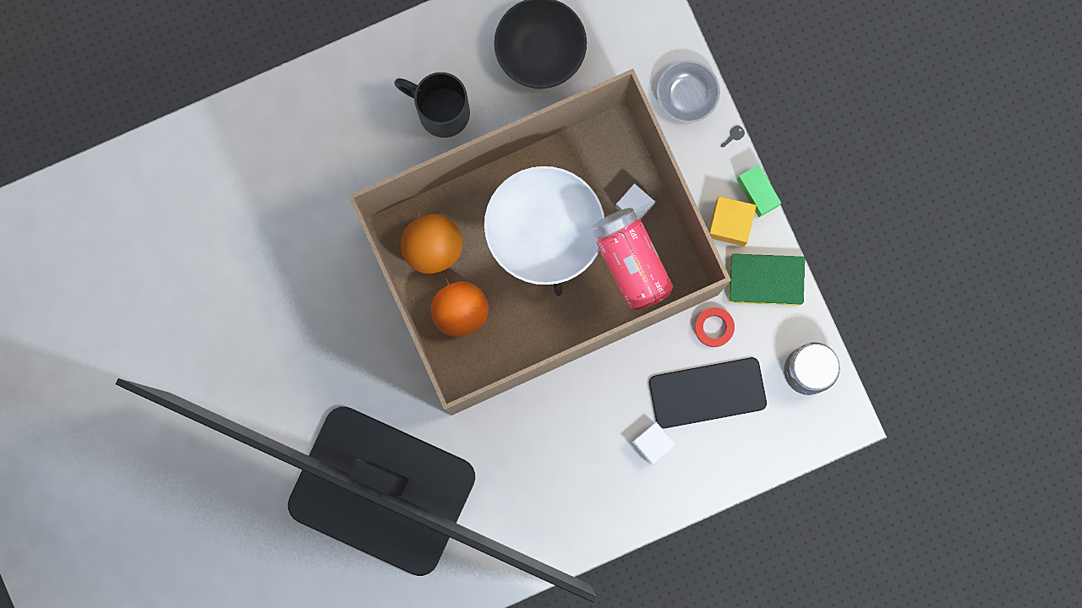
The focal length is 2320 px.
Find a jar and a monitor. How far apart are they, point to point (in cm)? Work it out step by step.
Jar: at (811, 368), depth ~ 307.0 cm
Monitor: at (362, 518), depth ~ 314.1 cm
Offset across the image ~ 63.4 cm
Depth offset = 314.1 - 307.0 = 7.1 cm
Total distance = sqrt(offset across the image**2 + depth offset**2) = sqrt(63.4**2 + 7.1**2) = 63.8 cm
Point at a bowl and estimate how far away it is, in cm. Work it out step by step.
Location: (540, 43)
Opposite edges: (494, 44), (586, 44)
Size in the image = 586 - 494 = 92 px
True size ~ 12.6 cm
Depth = focal length * true size / size in the image = 2320 * 12.6 / 92 = 317.7 cm
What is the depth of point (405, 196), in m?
3.144
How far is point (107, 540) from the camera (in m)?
3.149
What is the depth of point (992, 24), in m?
4.041
